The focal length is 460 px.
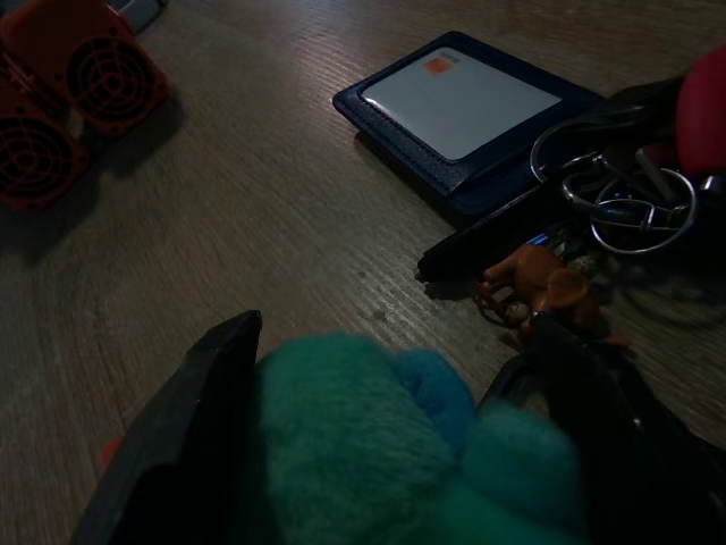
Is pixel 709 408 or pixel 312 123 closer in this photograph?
pixel 709 408

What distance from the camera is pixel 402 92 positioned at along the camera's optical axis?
190 millimetres

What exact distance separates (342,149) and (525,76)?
0.266 feet

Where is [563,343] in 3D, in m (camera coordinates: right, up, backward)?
(0.041, -0.014, -0.092)

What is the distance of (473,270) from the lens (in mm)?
144

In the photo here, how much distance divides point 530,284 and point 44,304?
0.24m

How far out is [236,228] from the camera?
0.21 m

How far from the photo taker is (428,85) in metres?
0.19

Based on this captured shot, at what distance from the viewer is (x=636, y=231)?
0.380ft

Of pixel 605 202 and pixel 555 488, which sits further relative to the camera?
pixel 605 202

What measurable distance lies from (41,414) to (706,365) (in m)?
0.24

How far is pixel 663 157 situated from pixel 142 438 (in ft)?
0.42

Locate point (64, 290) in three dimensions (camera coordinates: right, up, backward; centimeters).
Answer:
(-15.7, -0.8, -23.6)

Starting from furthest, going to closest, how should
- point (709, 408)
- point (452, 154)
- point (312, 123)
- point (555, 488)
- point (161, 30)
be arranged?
point (161, 30) → point (312, 123) → point (452, 154) → point (709, 408) → point (555, 488)

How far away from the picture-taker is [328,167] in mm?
202

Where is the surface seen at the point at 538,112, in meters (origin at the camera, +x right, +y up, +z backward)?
(0.061, 0.056, -0.157)

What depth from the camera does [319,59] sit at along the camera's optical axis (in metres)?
0.25

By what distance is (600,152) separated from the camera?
0.416ft

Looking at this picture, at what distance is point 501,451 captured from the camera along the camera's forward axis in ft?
0.25

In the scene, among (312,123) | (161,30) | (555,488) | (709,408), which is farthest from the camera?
(161,30)

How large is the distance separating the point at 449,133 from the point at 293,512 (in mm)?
136

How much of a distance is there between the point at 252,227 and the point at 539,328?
0.14 meters

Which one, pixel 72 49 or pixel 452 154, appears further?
pixel 72 49
